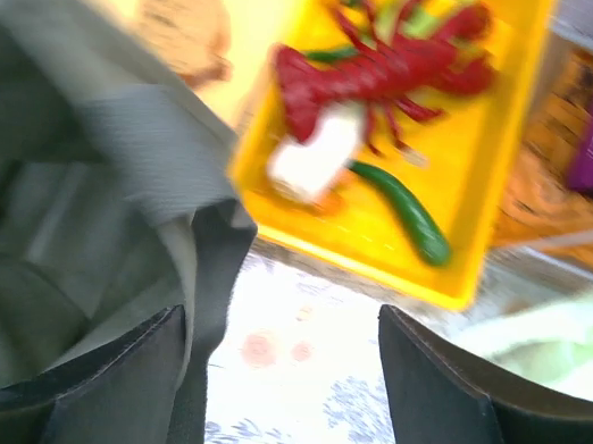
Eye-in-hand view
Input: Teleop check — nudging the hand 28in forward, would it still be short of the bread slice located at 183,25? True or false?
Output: false
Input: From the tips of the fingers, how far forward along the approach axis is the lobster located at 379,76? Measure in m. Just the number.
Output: 0.293
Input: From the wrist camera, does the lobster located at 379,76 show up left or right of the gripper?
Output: right
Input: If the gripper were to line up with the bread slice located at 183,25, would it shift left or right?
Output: left
